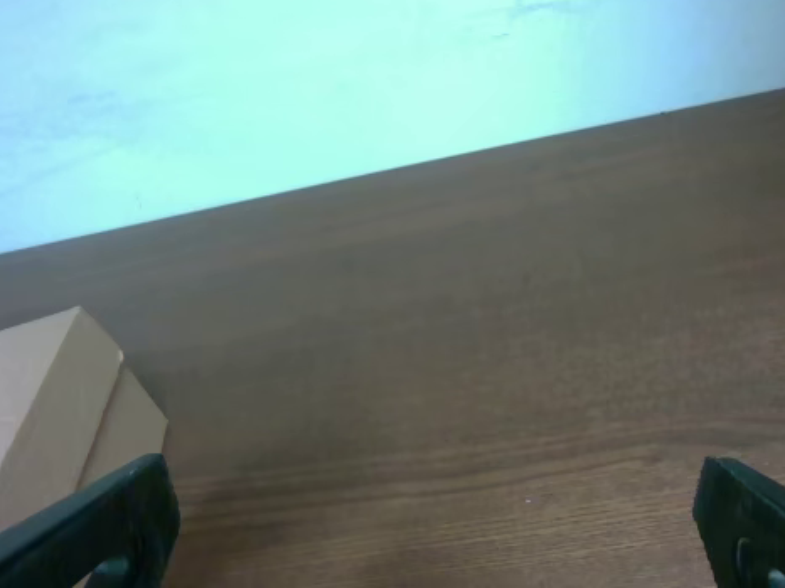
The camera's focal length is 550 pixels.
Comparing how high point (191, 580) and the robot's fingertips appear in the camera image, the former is lower.
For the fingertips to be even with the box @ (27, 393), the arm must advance 12.8 centimeters.
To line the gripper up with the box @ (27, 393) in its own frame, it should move 18.7 centimeters to the left and 7.6 centimeters down.
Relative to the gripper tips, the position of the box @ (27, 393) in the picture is higher.
